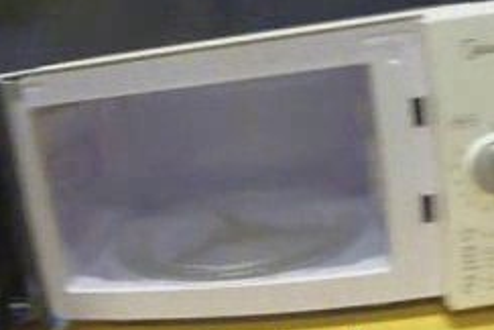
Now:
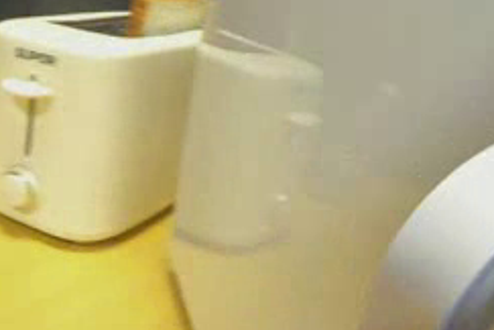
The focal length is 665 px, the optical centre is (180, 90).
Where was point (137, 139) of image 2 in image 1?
out of view
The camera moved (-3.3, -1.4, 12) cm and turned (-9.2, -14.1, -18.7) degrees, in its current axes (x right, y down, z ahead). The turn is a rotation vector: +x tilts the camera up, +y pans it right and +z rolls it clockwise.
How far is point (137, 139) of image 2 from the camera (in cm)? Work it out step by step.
Same point in image 1: out of view, so can't triangulate
Depth ~ 44.0 cm
